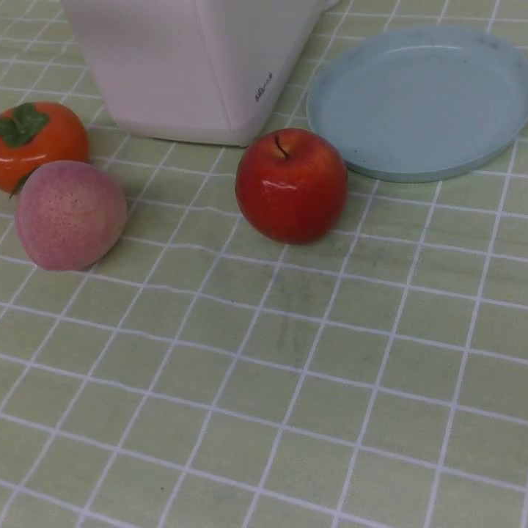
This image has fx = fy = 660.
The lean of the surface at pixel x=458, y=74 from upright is 90°.
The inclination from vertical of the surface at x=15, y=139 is 80°.
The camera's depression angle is 49°.
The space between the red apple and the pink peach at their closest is 9.2 centimetres.
